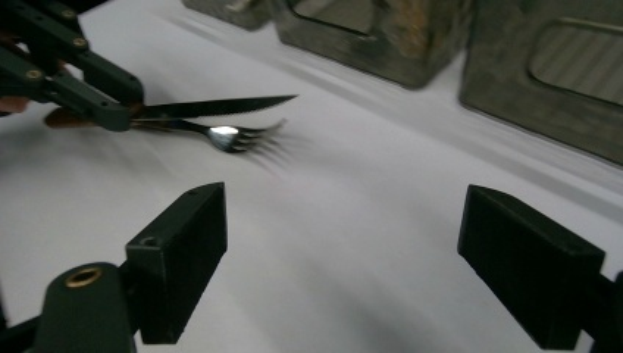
> distance the spot at x=294, y=94 and the spot at x=172, y=269
Give it in mm. Digits only.
189
> distance camera the spot at x=450, y=163
Give it in mm. Digits only.
174
> Depth reading at the spot at x=482, y=174, in mm? Digits only.
166
> Of the spot at x=172, y=269 and the spot at x=238, y=75, which is a longer way from the camera?
spot at x=238, y=75
> Tell me which of the spot at x=59, y=158 and the spot at x=359, y=37 is more distant from the lens.
spot at x=59, y=158
> Give me the range from the camera to the spot at x=294, y=94. Give it in mm. Digits only.
236
> Between the spot at x=59, y=158 and the spot at x=450, y=163, how far is it, in mm? Digits only.
289
